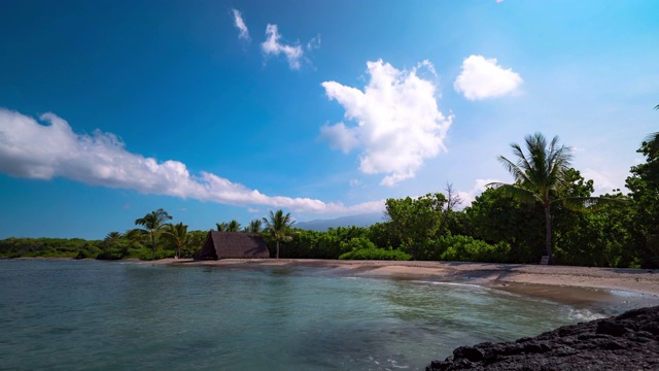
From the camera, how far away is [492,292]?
42.6 feet

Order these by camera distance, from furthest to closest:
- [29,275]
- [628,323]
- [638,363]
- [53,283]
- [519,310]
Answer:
[29,275] > [53,283] > [519,310] > [628,323] > [638,363]

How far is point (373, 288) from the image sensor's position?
50.0 ft

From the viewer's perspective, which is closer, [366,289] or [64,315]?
[64,315]

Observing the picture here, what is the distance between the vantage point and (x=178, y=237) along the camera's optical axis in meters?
41.0

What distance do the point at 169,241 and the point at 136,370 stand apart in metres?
39.7

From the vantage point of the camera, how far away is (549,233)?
17641 mm

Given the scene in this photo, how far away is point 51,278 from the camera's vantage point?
76.8 ft

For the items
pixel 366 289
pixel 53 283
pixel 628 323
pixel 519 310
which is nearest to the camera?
pixel 628 323

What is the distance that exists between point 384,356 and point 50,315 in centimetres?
1085

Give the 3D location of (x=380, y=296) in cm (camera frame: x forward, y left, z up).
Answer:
(1285, -193, -420)

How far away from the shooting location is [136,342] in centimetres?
737

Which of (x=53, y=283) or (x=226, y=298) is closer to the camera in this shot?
(x=226, y=298)

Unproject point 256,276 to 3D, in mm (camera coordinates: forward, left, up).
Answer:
(21578, 4622, -5802)

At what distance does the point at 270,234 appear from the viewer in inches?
1481

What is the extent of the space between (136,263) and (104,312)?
3529cm

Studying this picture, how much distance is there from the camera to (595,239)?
1716 centimetres

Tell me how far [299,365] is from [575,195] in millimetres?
19020

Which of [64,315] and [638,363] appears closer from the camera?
[638,363]

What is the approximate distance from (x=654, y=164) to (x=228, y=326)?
60.0 ft

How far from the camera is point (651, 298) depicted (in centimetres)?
980

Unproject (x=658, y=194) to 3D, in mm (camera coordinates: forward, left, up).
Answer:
(15172, -14728, -392)

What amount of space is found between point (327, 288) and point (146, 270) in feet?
70.6
